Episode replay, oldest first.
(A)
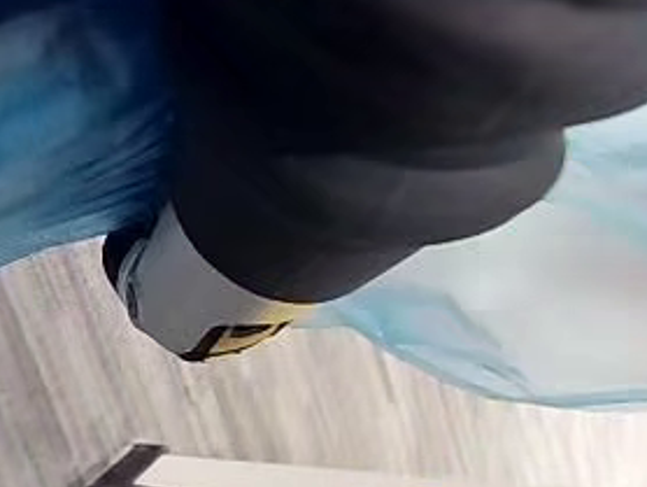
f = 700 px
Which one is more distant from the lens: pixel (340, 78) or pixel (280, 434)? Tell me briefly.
Ranking pixel (340, 78) and pixel (280, 434) by depth, the farther comes out as pixel (280, 434).
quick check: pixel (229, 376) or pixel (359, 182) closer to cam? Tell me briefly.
Comparing pixel (229, 376) and pixel (359, 182), the smaller distance from the camera belongs to pixel (359, 182).
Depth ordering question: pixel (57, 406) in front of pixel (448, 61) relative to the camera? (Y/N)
N.
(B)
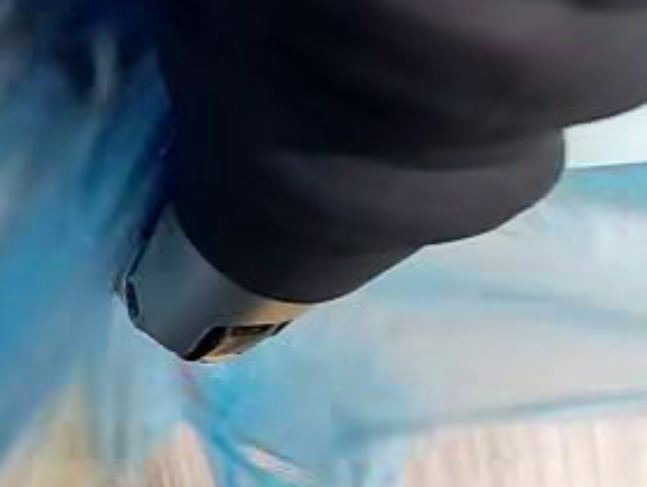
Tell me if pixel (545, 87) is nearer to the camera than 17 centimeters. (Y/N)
Y.
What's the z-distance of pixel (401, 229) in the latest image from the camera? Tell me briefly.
Pixel (401, 229) in the latest image has a depth from the camera of 10.2 centimeters.
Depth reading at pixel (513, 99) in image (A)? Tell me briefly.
Pixel (513, 99) in image (A) has a depth from the camera of 7.5 centimeters.
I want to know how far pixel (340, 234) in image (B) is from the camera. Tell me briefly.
Measured from the camera, pixel (340, 234) in image (B) is 10.1 centimeters away.
